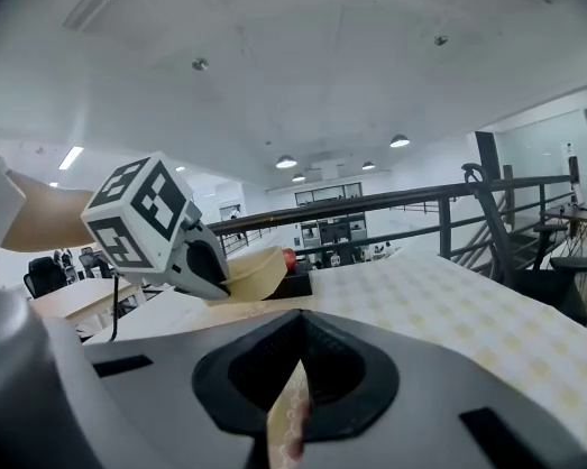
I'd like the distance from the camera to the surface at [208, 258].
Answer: I'd say 22.8 cm.
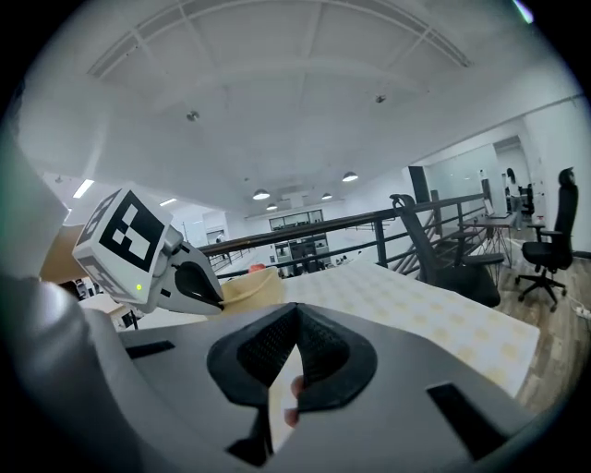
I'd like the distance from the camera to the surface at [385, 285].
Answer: I'd say 43.9 cm.
